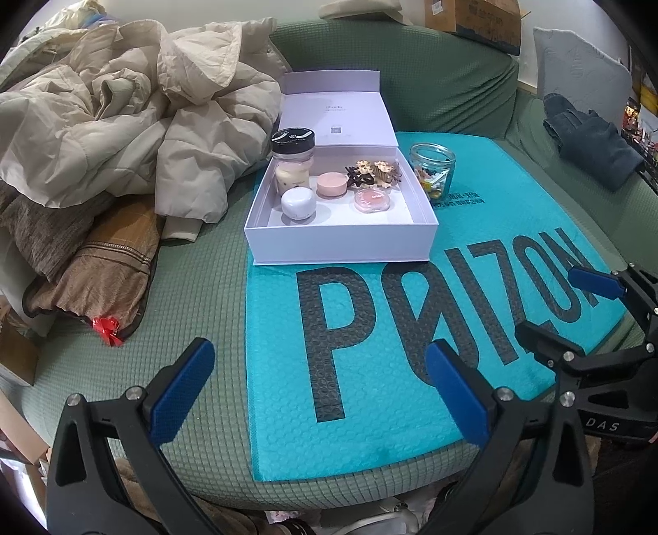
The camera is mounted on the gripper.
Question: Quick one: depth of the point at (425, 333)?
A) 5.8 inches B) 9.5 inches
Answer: B

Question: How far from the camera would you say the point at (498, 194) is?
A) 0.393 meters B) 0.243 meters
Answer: A

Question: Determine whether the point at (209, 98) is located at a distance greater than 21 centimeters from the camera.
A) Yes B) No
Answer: A

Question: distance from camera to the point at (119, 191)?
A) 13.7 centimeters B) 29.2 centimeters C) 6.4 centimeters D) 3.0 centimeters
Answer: B

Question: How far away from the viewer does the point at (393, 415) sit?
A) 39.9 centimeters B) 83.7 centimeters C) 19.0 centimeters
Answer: C

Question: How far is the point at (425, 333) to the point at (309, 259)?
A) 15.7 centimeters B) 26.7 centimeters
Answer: A

